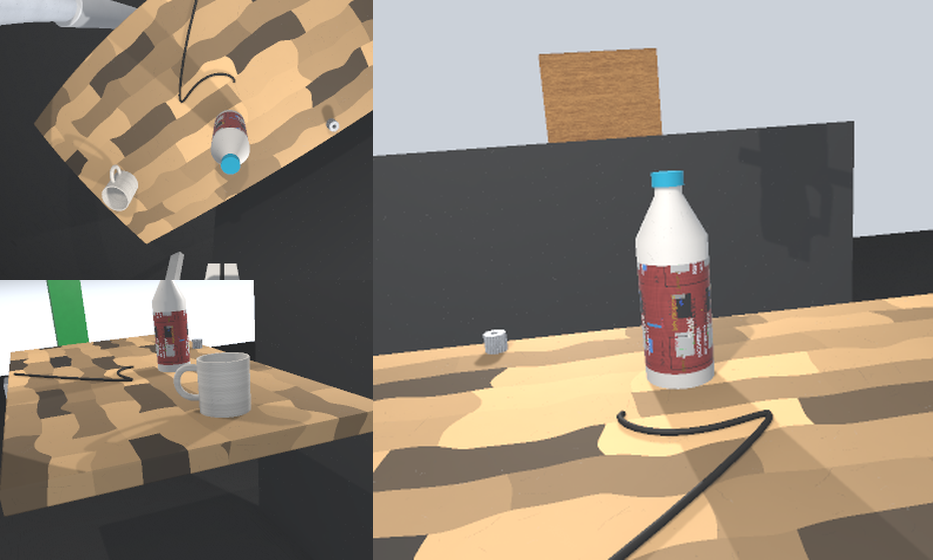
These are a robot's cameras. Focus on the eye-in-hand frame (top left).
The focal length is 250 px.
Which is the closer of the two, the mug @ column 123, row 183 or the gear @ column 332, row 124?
the gear
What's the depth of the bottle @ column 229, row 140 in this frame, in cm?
about 41.3 cm
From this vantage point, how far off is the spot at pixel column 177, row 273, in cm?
about 161.6 cm
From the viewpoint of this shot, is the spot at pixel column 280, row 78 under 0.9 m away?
yes
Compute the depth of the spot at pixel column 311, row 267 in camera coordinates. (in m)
about 0.639 m
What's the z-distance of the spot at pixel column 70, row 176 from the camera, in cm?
about 169.0 cm
